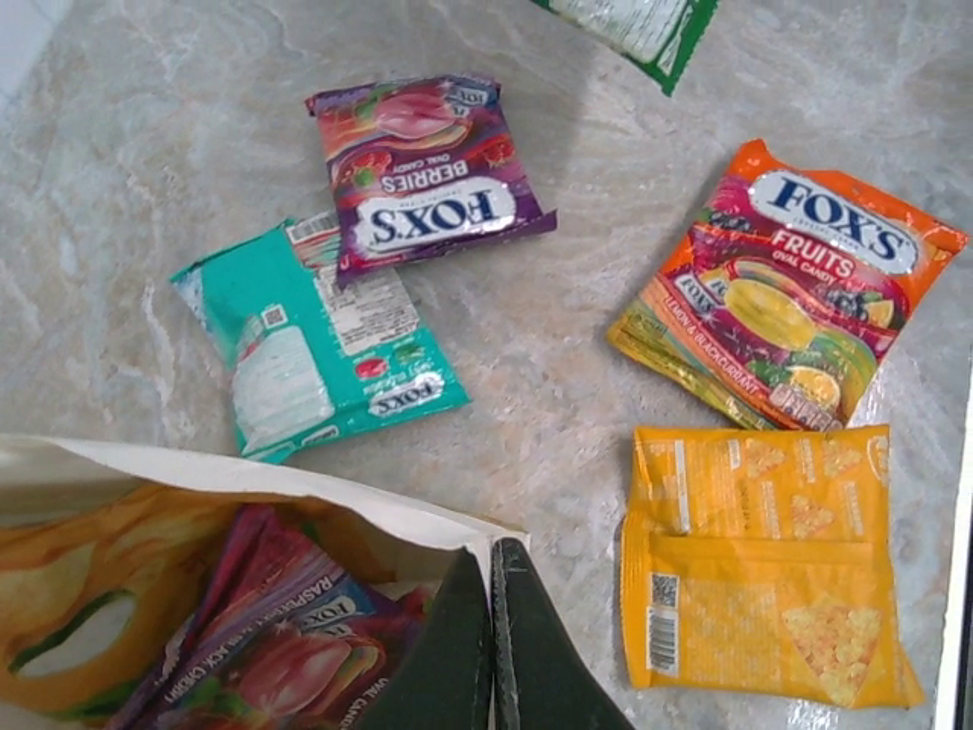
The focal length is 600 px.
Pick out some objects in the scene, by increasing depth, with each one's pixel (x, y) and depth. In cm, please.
yellow snack packet: [817, 621], 27.2 cm
orange candy packet: [753, 561], 28.4 cm
yellow snack packet: [713, 482], 29.9 cm
orange candy packet: [783, 298], 32.7 cm
green packet: [312, 361], 33.9 cm
purple candy packet: [420, 169], 36.5 cm

